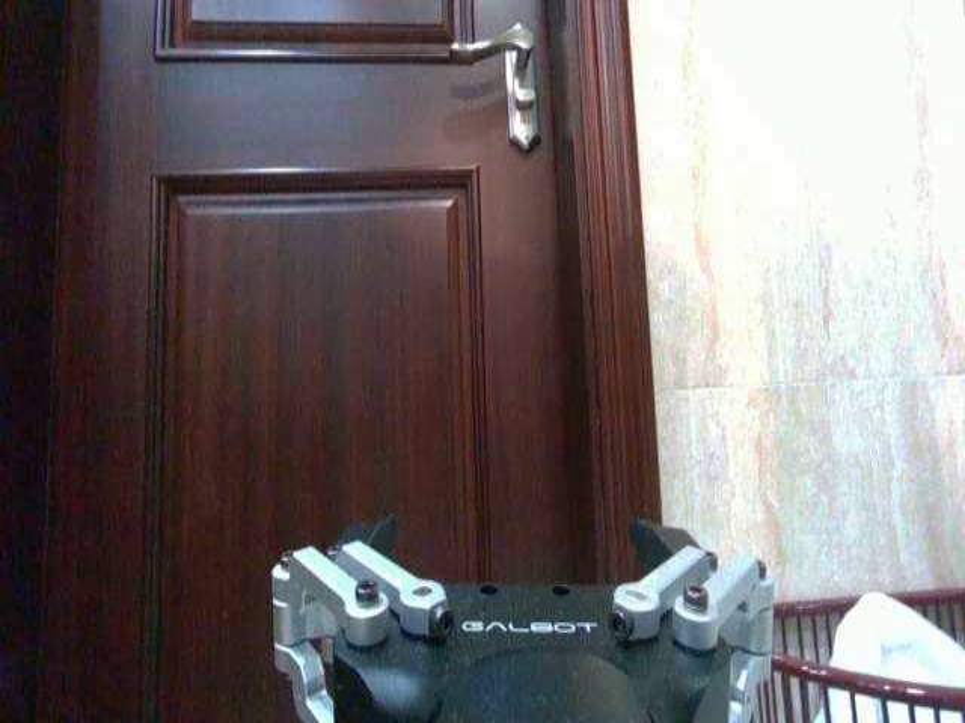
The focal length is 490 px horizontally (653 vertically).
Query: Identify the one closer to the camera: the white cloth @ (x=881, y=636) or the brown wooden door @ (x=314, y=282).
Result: The white cloth
